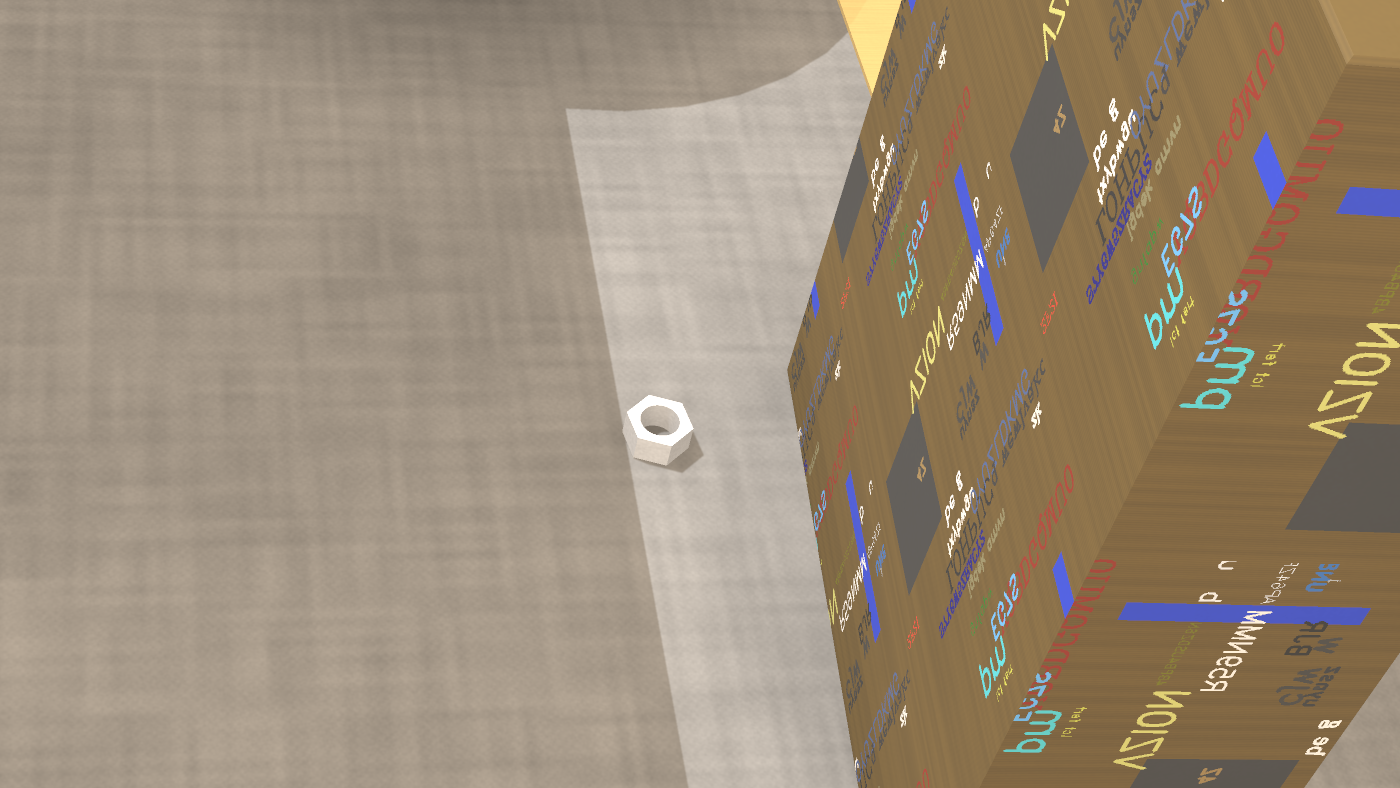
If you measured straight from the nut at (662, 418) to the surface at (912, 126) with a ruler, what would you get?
My estimate is 101mm.
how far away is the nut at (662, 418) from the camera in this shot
Estimated at 490mm.
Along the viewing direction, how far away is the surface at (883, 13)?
Roughly 602mm.
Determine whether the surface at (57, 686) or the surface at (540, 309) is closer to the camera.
the surface at (57, 686)
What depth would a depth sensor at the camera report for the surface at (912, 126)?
About 421mm from the camera.
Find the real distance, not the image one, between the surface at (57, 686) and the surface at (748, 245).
About 195mm, straight-line.
